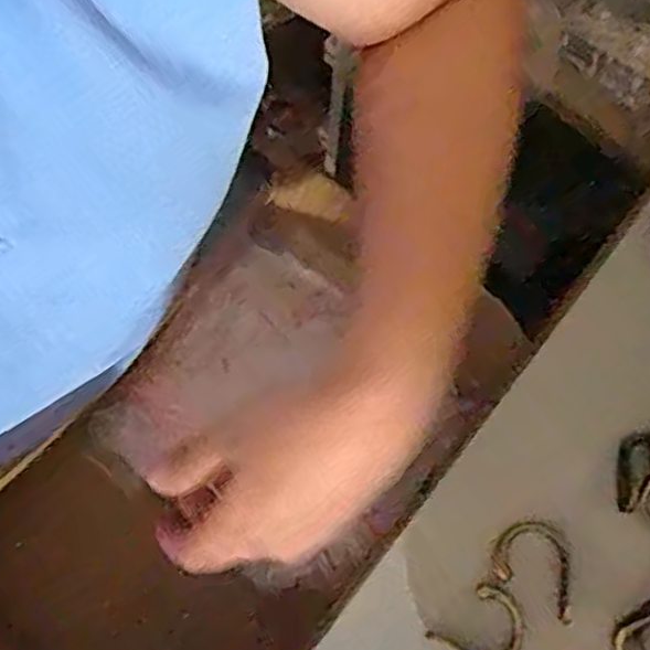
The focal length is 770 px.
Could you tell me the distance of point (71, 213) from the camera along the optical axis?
27.6 cm

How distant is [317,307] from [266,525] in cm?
23.9

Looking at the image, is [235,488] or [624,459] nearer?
[235,488]

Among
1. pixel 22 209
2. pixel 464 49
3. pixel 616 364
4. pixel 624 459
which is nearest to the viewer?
pixel 22 209

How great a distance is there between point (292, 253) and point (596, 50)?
24.1cm

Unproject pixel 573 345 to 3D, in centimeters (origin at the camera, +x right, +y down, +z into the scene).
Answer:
(13.8, 1.2, 42.8)

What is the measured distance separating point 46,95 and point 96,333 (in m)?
0.117

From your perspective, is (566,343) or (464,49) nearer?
(464,49)

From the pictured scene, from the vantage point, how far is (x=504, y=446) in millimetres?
418

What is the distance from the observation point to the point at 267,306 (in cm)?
53.1

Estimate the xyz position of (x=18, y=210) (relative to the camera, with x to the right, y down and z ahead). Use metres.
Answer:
(-0.104, -0.039, 0.263)

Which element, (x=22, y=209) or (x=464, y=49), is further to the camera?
(x=464, y=49)

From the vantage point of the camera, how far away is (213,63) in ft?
0.895

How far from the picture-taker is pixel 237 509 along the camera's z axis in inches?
12.17

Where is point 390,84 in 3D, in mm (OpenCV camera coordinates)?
(30, -111, 355)

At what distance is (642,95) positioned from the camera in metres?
0.496

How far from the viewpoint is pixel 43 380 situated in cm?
32.6

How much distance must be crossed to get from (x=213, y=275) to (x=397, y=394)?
0.859ft

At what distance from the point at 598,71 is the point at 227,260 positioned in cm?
27.8

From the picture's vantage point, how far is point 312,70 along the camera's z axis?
16.83 inches

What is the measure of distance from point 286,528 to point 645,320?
23.1cm

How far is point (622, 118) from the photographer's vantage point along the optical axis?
1.650 feet

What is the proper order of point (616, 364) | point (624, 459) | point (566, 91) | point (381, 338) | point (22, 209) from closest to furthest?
point (22, 209) < point (381, 338) < point (624, 459) < point (616, 364) < point (566, 91)
